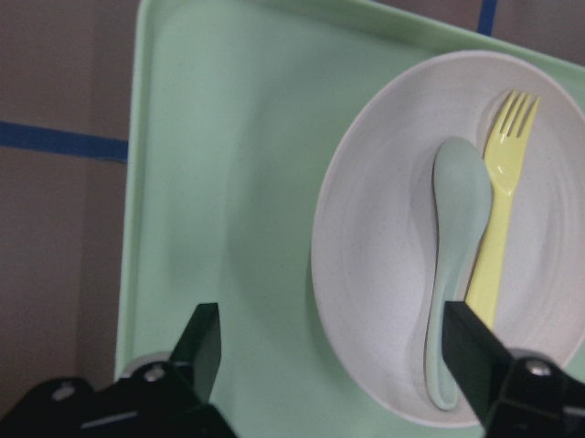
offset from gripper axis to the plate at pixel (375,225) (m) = 0.026 right / 0.021 up
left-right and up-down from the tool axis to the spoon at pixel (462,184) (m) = 0.071 right / 0.042 up
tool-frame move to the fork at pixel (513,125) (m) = 0.106 right / 0.072 up / 0.100 forward
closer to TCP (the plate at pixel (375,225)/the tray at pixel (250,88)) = plate
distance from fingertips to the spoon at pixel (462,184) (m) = 0.111
